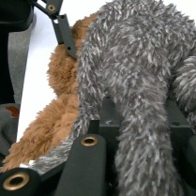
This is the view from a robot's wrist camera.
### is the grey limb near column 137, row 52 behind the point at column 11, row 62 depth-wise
No

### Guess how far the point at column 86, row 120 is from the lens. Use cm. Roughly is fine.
11 centimetres

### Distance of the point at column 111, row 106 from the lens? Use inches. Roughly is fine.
3 inches

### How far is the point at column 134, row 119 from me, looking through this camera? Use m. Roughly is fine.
0.07 metres

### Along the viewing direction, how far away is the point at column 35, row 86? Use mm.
307 millimetres

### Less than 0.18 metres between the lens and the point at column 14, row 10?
No

